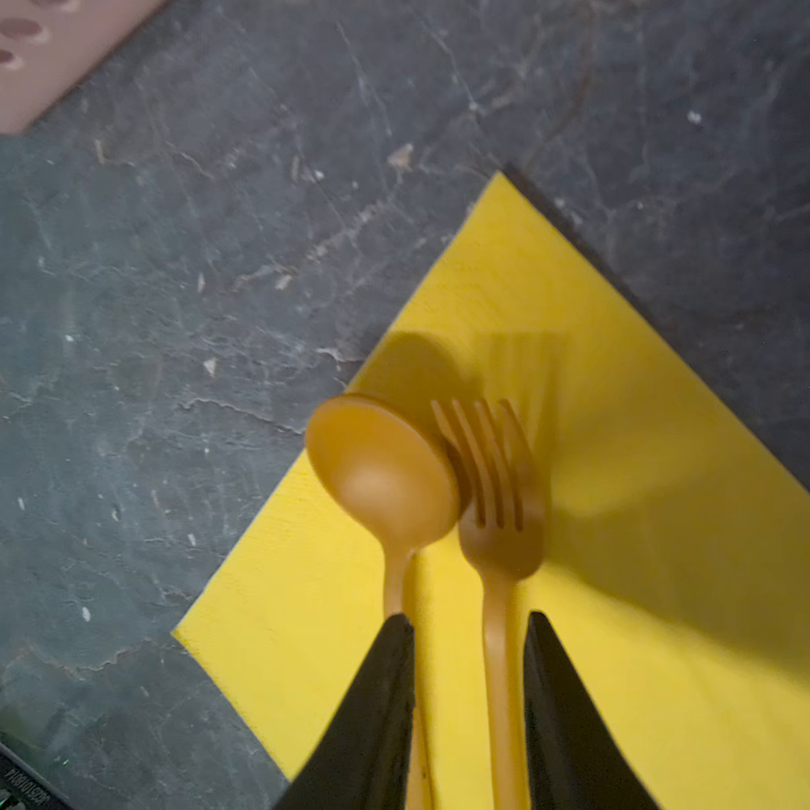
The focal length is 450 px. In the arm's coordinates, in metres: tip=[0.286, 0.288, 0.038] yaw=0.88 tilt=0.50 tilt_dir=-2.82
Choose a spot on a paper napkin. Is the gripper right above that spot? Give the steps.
Paper napkin: at (673, 561)
Going straight down, the gripper lands at: (494, 593)
Error right in the picture ≈ 0.039 m
Error up in the picture ≈ 0.014 m
Picture right, in the arm's axes = (cos(yaw), sin(yaw)) = (cos(0.88), sin(0.88)) = (0.637, 0.771)
Picture up, in the arm's axes = (-sin(yaw), cos(yaw)) = (-0.771, 0.637)
Move = error right × picture right + error up × picture up = 0.039 × (0.637, 0.771) + 0.014 × (-0.771, 0.637) = (0.014, 0.039) m
Target = tip + move = (0.286, 0.288) + (0.014, 0.039) = (0.300, 0.327) m
Length of the move = √(0.014² + 0.039²) = 0.041 m
Lined up (within 0.02 m)? 0.041 ≥ 0.02, so no
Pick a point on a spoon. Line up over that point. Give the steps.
Spoon: at (386, 476)
Going straight down, the gripper lands at: (494, 593)
Error right in the picture ≈ -0.025 m
Error up in the picture ≈ 0.027 m
Picture right, in the arm's axes = (cos(yaw), sin(yaw)) = (cos(0.88), sin(0.88)) = (0.637, 0.771)
Picture up, in the arm's axes = (-sin(yaw), cos(yaw)) = (-0.771, 0.637)
Move = error right × picture right + error up × picture up = -0.025 × (0.637, 0.771) + 0.027 × (-0.771, 0.637) = (-0.037, -0.002) m
Target = tip + move = (0.286, 0.288) + (-0.037, -0.002) = (0.249, 0.286) m
Length of the move = √((-0.037)² + (-0.002)²) = 0.037 m
Lined up before moving (within 0.02 m)? 0.037 ≥ 0.02, so no
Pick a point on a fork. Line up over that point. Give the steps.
Fork: at (499, 491)
Going straight down, the gripper lands at: (494, 593)
Error right in the picture ≈ 0.001 m
Error up in the picture ≈ 0.025 m
Picture right, in the arm's axes = (cos(yaw), sin(yaw)) = (cos(0.88), sin(0.88)) = (0.637, 0.771)
Picture up, in the arm's axes = (-sin(yaw), cos(yaw)) = (-0.771, 0.637)
Move = error right × picture right + error up × picture up = 0.001 × (0.637, 0.771) + 0.025 × (-0.771, 0.637) = (-0.019, 0.017) m
Target = tip + move = (0.286, 0.288) + (-0.019, 0.017) = (0.267, 0.305) m
Length of the move = √((-0.019)² + 0.017²) = 0.025 m
Lined up before moving (within 0.02 m)? 0.025 ≥ 0.02, so no
